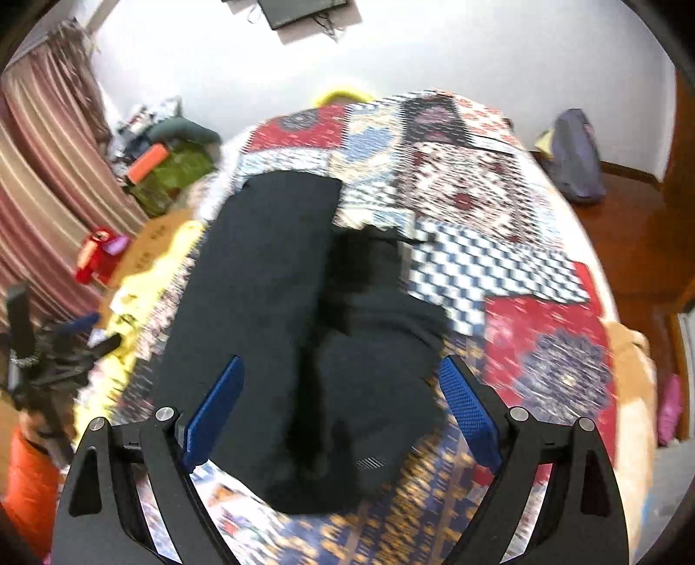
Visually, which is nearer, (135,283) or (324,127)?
(135,283)

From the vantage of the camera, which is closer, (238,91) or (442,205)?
(442,205)

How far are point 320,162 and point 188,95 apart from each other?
1468mm

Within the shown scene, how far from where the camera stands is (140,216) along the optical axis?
1441 mm

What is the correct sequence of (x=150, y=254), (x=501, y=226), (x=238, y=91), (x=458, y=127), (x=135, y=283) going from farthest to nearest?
(x=238, y=91) → (x=150, y=254) → (x=135, y=283) → (x=458, y=127) → (x=501, y=226)

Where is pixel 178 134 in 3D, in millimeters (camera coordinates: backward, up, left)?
(-1216, 953, 977)

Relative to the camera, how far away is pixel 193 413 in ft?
0.223

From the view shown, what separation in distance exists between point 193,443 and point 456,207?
443 mm

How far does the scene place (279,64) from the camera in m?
1.002

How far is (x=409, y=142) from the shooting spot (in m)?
0.448

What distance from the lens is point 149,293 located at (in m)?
0.493

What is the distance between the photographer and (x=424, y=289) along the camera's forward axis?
0.308 meters

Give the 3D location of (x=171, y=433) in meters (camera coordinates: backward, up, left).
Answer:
(-0.061, -0.044, 0.051)

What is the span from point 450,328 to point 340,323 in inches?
4.90

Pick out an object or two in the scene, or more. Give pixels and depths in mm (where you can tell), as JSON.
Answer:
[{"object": "folded black hoodie", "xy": [304, 330]}, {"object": "purple bag", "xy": [574, 156]}, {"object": "red toy", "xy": [98, 256]}, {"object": "patchwork bedspread", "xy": [543, 348], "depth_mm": 210}]

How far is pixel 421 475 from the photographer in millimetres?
182

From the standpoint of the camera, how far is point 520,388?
200 mm

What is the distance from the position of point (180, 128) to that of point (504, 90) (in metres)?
1.816
